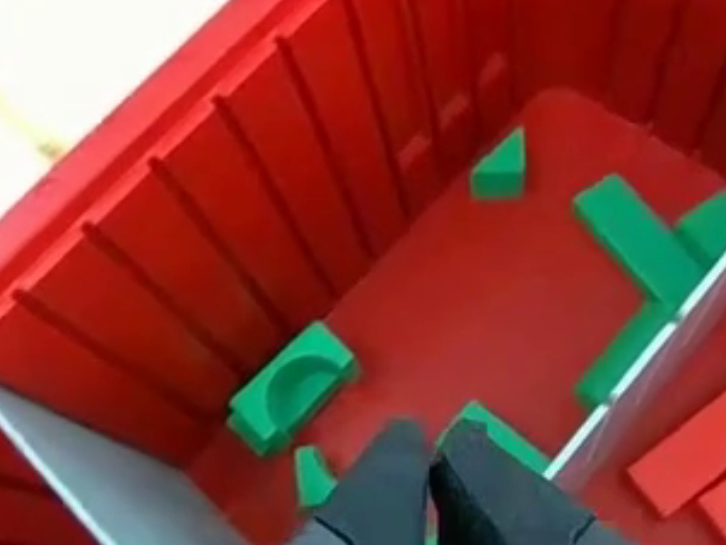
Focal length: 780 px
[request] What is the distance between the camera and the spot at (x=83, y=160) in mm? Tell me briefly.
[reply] Roughly 268 millimetres from the viewpoint.
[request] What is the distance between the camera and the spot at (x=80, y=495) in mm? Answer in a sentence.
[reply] Its depth is about 248 millimetres.
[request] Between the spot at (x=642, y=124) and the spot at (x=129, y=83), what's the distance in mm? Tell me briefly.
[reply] Straight line: 341 millimetres.
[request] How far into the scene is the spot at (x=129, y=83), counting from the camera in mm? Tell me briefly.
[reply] 553 millimetres, roughly.
